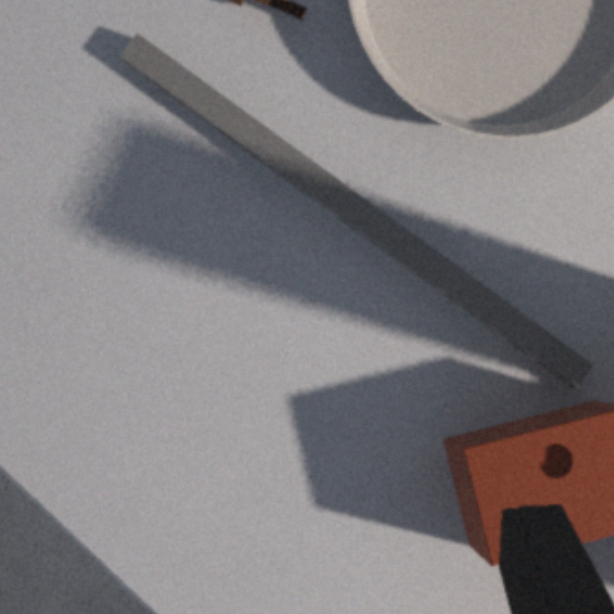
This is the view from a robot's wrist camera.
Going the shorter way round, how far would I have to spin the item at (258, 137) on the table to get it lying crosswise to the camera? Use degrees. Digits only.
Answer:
36
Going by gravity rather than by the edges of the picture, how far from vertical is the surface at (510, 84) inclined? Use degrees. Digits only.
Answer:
90
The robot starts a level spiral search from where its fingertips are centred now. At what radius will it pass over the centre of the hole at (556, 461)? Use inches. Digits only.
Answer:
4.5
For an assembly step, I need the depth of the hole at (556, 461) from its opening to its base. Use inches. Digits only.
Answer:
0.2
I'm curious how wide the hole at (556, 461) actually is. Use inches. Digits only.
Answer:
0.5
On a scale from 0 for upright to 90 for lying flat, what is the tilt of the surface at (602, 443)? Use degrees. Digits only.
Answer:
90
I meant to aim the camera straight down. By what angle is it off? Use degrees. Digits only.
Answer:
4
